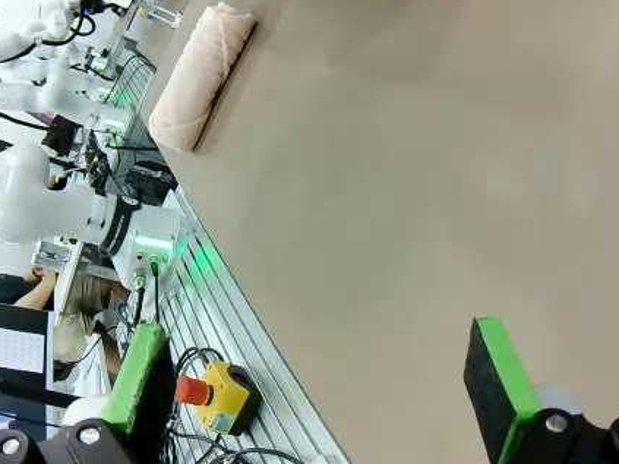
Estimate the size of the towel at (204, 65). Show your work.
Real span ≈ 21.6 cm
Opposite edges: (165, 147), (232, 9)
Apparent span = √((232 - 165)² + (147 - 9)²) = 153 px
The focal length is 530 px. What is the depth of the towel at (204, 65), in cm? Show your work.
Distance = focal length · real span / apparent span = 530 · 21.6 / 153 = 74.8 cm
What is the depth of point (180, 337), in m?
0.939
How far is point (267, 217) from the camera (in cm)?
50.5
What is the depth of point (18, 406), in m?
1.029
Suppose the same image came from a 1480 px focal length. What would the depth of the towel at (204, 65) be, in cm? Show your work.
Distance = focal length · real span / apparent span = 1480 · 21.6 / 153 = 208.9 cm
